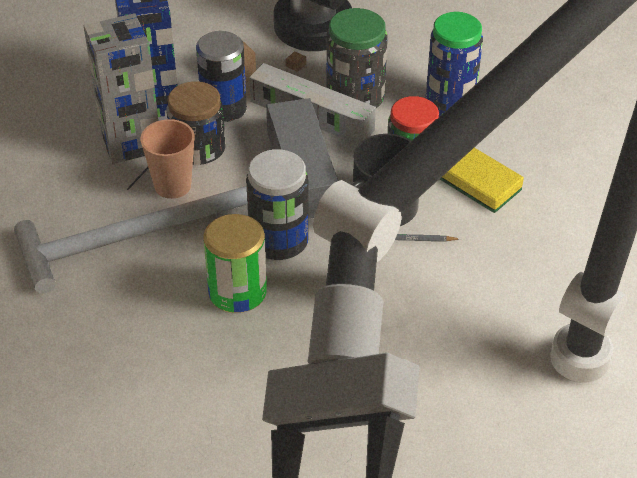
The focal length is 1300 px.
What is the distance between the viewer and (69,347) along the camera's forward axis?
161.3 centimetres

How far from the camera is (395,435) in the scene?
3.481 feet

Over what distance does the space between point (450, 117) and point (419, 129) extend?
0.58 metres

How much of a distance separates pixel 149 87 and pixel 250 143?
180 millimetres

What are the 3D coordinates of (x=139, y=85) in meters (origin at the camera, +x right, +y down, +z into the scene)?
(-0.239, -0.206, 1.749)

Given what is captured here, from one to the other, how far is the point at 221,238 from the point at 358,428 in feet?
0.93

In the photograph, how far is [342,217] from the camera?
3.781ft

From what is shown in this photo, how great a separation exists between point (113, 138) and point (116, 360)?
35.1cm

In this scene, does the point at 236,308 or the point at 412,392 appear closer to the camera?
the point at 412,392

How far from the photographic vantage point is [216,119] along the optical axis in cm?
178.2

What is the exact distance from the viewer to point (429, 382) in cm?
157.6

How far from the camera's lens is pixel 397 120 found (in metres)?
1.75

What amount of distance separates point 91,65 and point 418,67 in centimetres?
50.7

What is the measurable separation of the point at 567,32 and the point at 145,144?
74.3 centimetres

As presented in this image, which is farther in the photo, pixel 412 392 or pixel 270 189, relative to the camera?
pixel 270 189

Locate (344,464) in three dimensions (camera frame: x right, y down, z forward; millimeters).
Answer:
(30, 259, 1497)

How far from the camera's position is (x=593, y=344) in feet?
5.06

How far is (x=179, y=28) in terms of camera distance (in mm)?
2041

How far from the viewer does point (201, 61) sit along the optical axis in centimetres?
181.8

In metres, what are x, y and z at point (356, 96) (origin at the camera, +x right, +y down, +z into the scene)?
(0.055, -0.205, 1.875)
